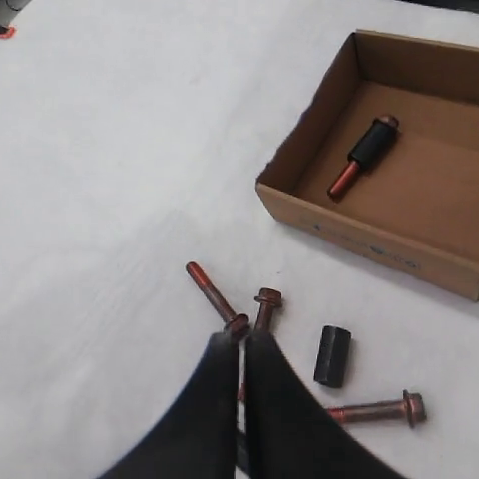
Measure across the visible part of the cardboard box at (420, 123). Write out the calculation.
True size ≈ 14.8 cm
Edges: (364, 255), (454, 45)
Size in the image = √((454 - 364)² + (255 - 45)²) = 228 px
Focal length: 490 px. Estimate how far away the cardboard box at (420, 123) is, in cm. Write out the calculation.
Distance from the camera = focal length · true size / size in the image = 490 · 14.8 / 228 = 31.8 cm
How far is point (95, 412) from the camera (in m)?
0.344
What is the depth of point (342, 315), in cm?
31.4
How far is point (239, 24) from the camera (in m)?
0.455
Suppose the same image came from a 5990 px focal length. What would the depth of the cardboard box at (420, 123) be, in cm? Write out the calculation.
Distance from the camera = focal length · true size / size in the image = 5990 · 14.8 / 228 = 388.8 cm
